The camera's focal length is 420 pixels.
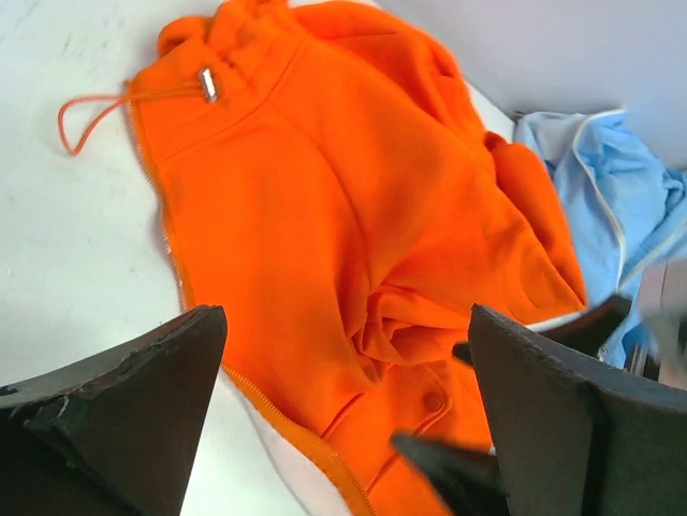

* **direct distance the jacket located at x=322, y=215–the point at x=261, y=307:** 0.088 m
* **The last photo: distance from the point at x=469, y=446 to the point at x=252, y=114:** 0.274 m
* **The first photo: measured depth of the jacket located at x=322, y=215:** 0.342 m
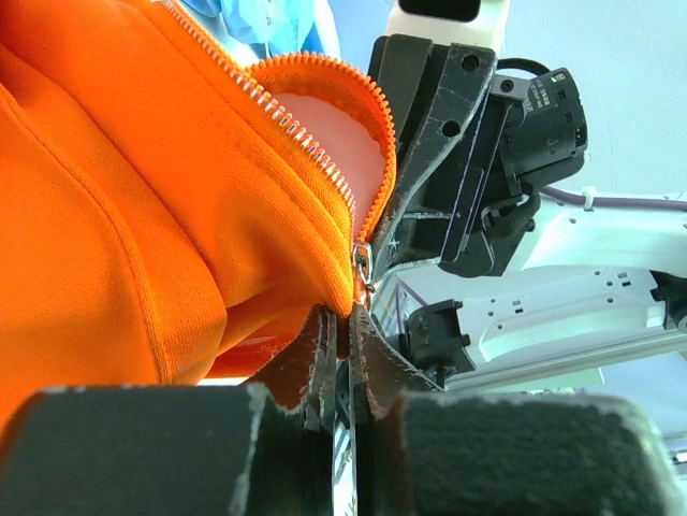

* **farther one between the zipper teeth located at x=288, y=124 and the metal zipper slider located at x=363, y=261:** the metal zipper slider
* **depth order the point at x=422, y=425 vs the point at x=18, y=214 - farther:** the point at x=18, y=214
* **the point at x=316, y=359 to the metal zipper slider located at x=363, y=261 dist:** 0.058 m
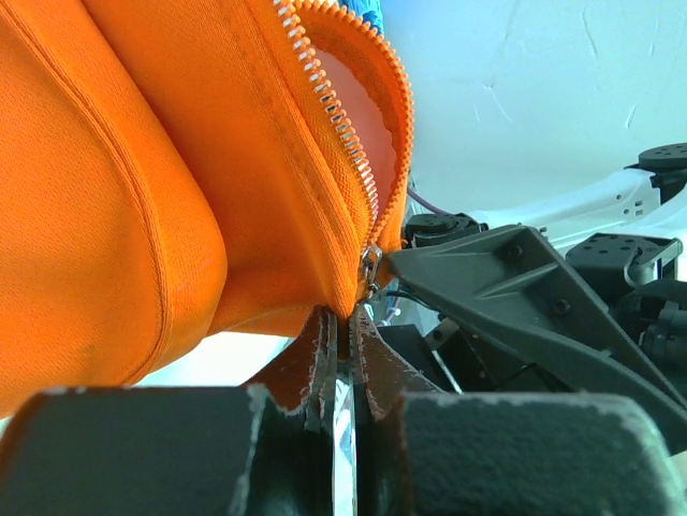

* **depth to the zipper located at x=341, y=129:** 0.109 m
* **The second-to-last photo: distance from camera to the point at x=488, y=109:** 0.213 m
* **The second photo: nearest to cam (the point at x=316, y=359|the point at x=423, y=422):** the point at x=423, y=422
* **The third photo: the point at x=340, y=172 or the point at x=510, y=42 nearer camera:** the point at x=340, y=172
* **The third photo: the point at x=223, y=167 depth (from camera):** 0.121 m
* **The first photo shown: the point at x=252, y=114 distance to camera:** 0.326 m
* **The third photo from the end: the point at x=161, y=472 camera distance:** 0.102 m
